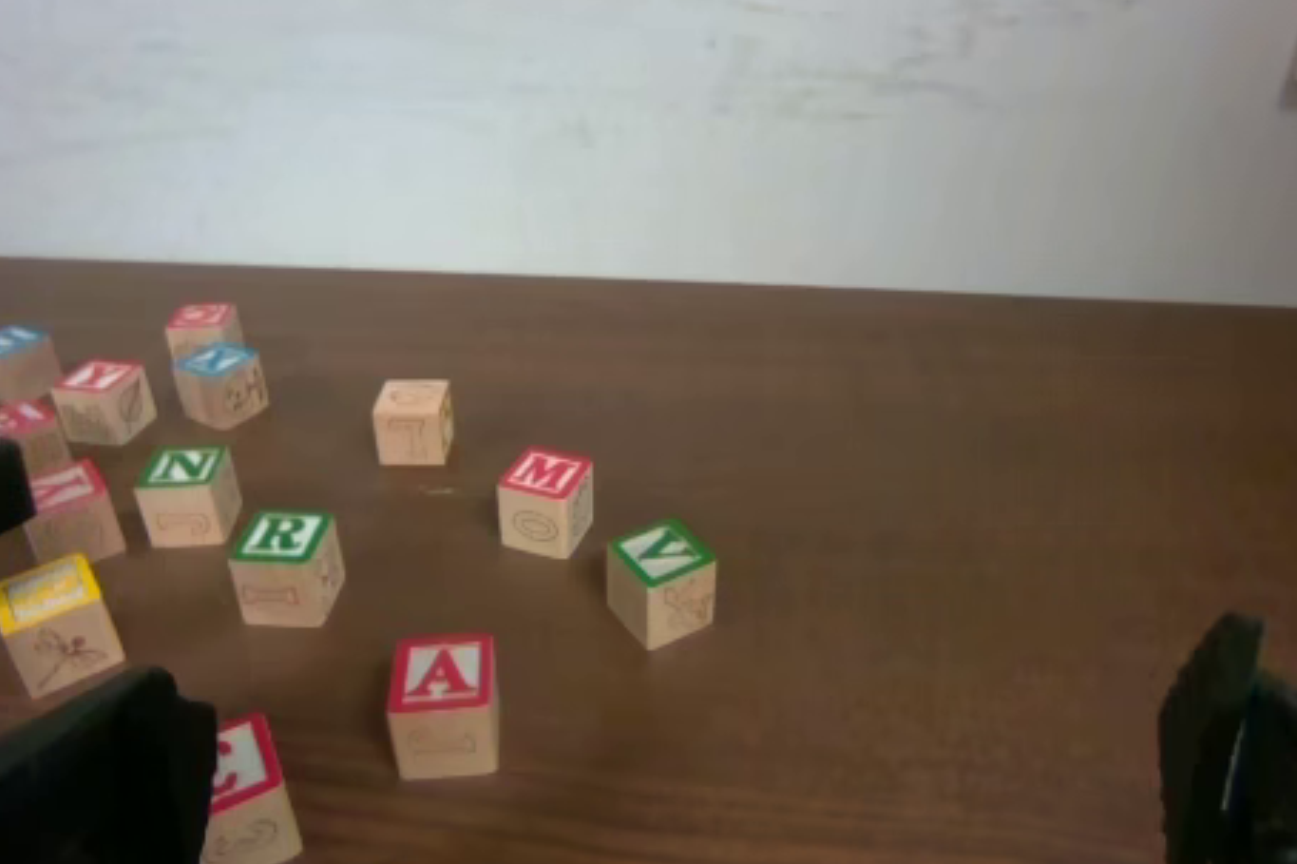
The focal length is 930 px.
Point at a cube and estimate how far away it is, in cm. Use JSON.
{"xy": [662, 563], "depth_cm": 32.9}
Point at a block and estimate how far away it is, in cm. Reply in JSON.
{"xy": [49, 605], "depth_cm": 30.7}
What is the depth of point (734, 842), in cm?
26.8
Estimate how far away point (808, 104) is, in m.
0.561
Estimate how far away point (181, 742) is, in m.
0.088
